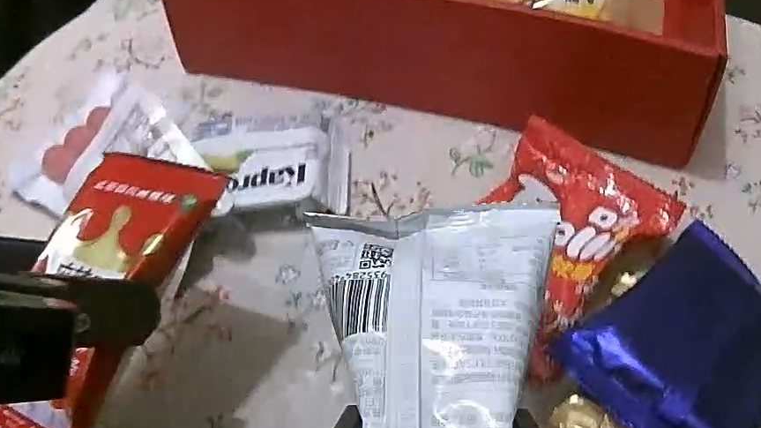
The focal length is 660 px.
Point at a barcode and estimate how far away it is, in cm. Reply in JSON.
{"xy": [357, 301], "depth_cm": 14.6}
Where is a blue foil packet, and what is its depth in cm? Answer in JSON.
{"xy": [696, 356], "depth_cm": 21.6}
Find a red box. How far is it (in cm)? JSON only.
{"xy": [245, 14], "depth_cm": 30.4}
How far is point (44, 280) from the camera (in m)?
0.121
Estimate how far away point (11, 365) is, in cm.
9.6
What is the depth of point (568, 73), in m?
0.280
